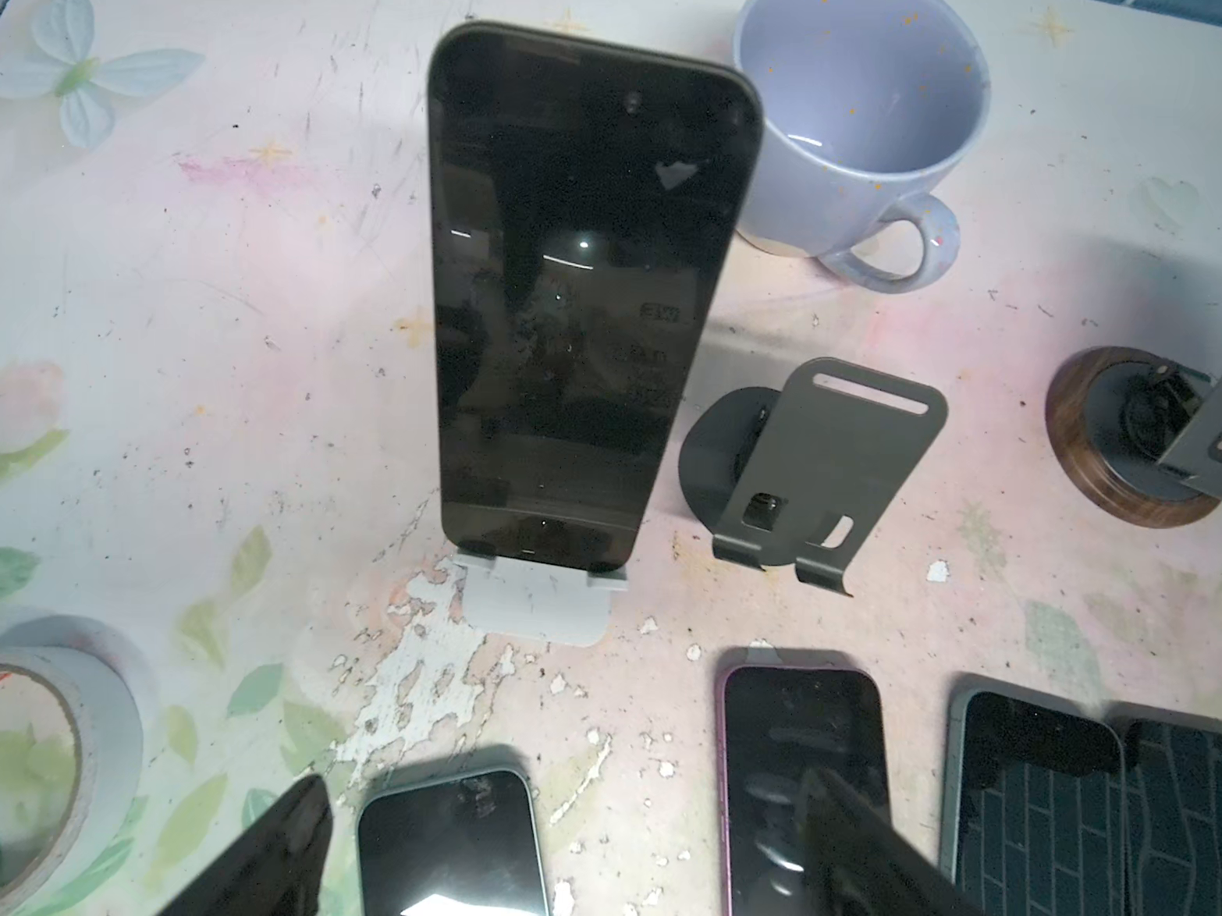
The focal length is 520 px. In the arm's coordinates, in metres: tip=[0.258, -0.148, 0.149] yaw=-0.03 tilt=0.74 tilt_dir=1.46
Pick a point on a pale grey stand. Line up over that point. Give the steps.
Pale grey stand: pixel (532, 608)
Going straight down, the gripper lands at: (529, 706)
Offset right in the image ≈ 0.000 m
Offset up in the image ≈ 0.039 m
Image right, in the arm's axes = (cos(yaw), sin(yaw)) = (cos(-0.03), sin(-0.03)) = (1.000, -0.030)
Image up, in the arm's axes = (-sin(yaw), cos(yaw)) = (0.030, 1.000)
Move = offset right · image right + offset up · image up = 0.000 · (1.000, -0.030) + 0.039 · (0.030, 1.000) = (0.001, 0.039) m
Target = tip + move = (0.258, -0.148) + (0.001, 0.039) = (0.259, -0.109) m
Length of the move = √(0.001² + 0.039²) = 0.039 m
Lined up already (within 0.02 m)? 0.039 ≥ 0.02, so no
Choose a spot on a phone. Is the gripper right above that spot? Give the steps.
Phone: pixel (585, 304)
Going straight down, the gripper lands at: (529, 706)
Offset right in the image ≈ 0.008 m
Offset up in the image ≈ 0.102 m
Image right, in the arm's axes = (cos(yaw), sin(yaw)) = (cos(-0.03), sin(-0.03)) = (1.000, -0.030)
Image up, in the arm's axes = (-sin(yaw), cos(yaw)) = (0.030, 1.000)
Move = offset right · image right + offset up · image up = 0.008 · (1.000, -0.030) + 0.102 · (0.030, 1.000) = (0.011, 0.102) m
Target = tip + move = (0.258, -0.148) + (0.011, 0.102) = (0.269, -0.046) m
Length of the move = √(0.011² + 0.102²) = 0.103 m
Lined up (within 0.02 m)? 0.103 ≥ 0.02, so no
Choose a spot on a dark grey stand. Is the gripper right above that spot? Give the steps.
Dark grey stand: pixel (821, 466)
Going straight down, the gripper lands at: (529, 706)
Offset right in the image ≈ 0.107 m
Offset up in the image ≈ 0.084 m
Image right, in the arm's axes = (cos(yaw), sin(yaw)) = (cos(-0.03), sin(-0.03)) = (1.000, -0.030)
Image up, in the arm's axes = (-sin(yaw), cos(yaw)) = (0.030, 1.000)
Move = offset right · image right + offset up · image up = 0.107 · (1.000, -0.030) + 0.084 · (0.030, 1.000) = (0.110, 0.081) m
Target = tip + move = (0.258, -0.148) + (0.110, 0.081) = (0.368, -0.067) m
Length of the move = √(0.110² + 0.081²) = 0.137 m
Lined up (within 0.02 m)? 0.137 ≥ 0.02, so no
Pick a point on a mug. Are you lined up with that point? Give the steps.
Mug: pixel (862, 117)
Going straight down, the gripper lands at: (529, 706)
Offset right in the image ≈ 0.172 m
Offset up in the image ≈ 0.277 m
Image right, in the arm's axes = (cos(yaw), sin(yaw)) = (cos(-0.03), sin(-0.03)) = (1.000, -0.030)
Image up, in the arm's axes = (-sin(yaw), cos(yaw)) = (0.030, 1.000)
Move = offset right · image right + offset up · image up = 0.172 · (1.000, -0.030) + 0.277 · (0.030, 1.000) = (0.180, 0.272) m
Target = tip + move = (0.258, -0.148) + (0.180, 0.272) = (0.438, 0.124) m
Length of the move = √(0.180² + 0.272²) = 0.326 m
Lined up (within 0.02 m)? 0.326 ≥ 0.02, so no
